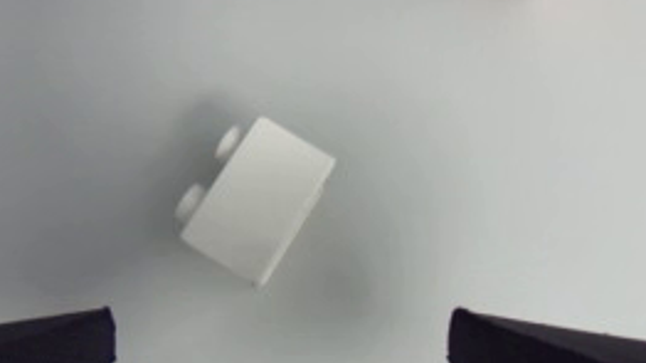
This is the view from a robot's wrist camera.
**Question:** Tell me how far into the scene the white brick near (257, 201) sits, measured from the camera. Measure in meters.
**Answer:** about 0.115m

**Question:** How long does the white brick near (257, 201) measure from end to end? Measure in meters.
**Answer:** about 0.031m

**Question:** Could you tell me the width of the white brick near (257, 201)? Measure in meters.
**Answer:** about 0.020m

